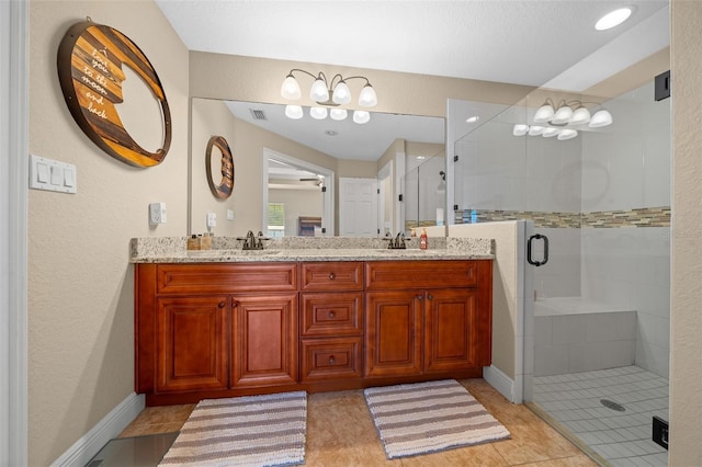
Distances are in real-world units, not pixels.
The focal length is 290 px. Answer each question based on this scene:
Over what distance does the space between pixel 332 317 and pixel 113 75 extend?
1.59 metres

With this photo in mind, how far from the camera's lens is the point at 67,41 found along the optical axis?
3.48 feet

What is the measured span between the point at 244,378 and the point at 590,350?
2193 mm

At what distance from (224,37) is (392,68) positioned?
122 centimetres

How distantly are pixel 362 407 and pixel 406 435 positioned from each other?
311 mm

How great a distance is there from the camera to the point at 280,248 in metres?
2.19

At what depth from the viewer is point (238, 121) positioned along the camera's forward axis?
2.14 m

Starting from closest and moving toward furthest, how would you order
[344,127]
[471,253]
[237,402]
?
[237,402]
[471,253]
[344,127]

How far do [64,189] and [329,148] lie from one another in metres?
1.57

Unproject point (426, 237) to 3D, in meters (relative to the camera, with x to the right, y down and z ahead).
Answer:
(0.60, 0.03, 2.30)

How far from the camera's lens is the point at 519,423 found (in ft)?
4.79

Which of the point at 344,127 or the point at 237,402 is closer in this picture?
the point at 237,402

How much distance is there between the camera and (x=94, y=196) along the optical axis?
1.21 metres

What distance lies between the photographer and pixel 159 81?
1.68m

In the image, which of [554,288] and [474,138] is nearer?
[554,288]

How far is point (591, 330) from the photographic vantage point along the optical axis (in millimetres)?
1917

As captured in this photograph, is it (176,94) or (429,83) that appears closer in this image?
(176,94)

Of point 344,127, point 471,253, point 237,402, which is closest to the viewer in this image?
point 237,402

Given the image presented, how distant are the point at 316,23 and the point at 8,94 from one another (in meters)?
1.51

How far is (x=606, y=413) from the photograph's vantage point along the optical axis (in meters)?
1.51

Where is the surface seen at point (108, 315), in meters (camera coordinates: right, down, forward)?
(-1.10, 0.37, 1.30)

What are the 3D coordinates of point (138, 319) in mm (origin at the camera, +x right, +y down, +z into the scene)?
(-1099, 446, 1484)

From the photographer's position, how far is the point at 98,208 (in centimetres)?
123
